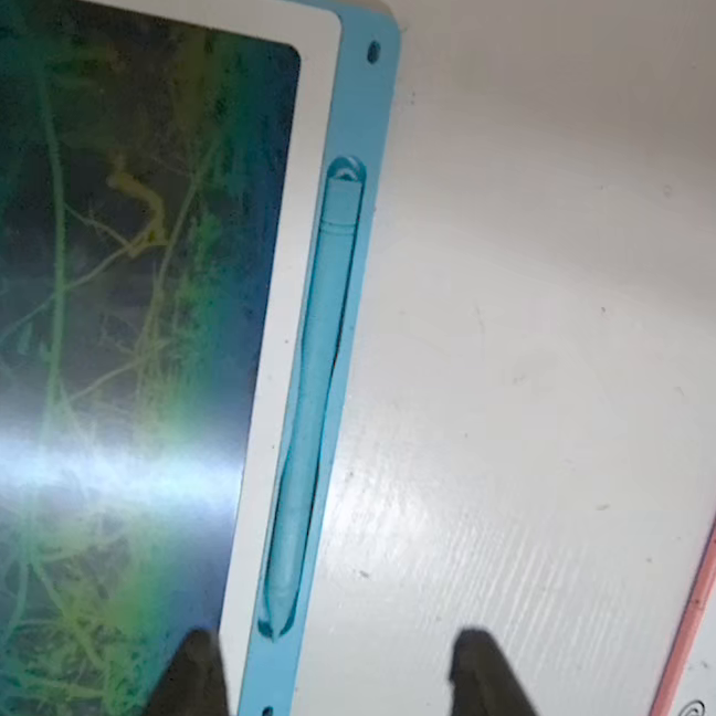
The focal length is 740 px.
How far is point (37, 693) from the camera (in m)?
0.188
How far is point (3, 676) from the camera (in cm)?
18.4
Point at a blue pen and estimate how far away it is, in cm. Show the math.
Position in the image: (348, 178)
Endpoints: (274, 635), (347, 158)
Size in pixels = sqrt((347 - 274)**2 + (635 - 158)**2) = 483 px
Real size ~ 12.8 cm
Depth = focal length * real size / size in pixels = 740 * 12.8 / 483 = 19.6 cm
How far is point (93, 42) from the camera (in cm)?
16.0
